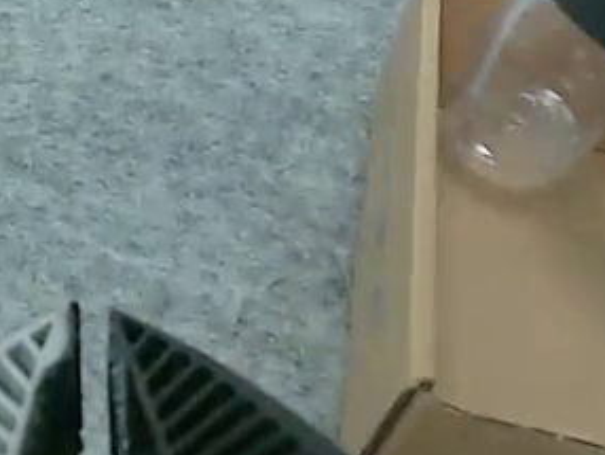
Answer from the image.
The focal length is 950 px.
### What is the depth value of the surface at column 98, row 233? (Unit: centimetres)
25 cm or so.

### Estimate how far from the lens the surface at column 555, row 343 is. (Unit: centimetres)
Roughly 27 cm from the viewpoint.

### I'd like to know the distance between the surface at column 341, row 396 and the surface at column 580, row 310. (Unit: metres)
I get 0.08 m.

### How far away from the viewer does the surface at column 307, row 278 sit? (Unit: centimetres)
The depth is 26 cm.

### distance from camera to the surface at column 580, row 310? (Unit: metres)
Its depth is about 0.28 m.

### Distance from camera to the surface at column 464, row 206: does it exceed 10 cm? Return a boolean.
true

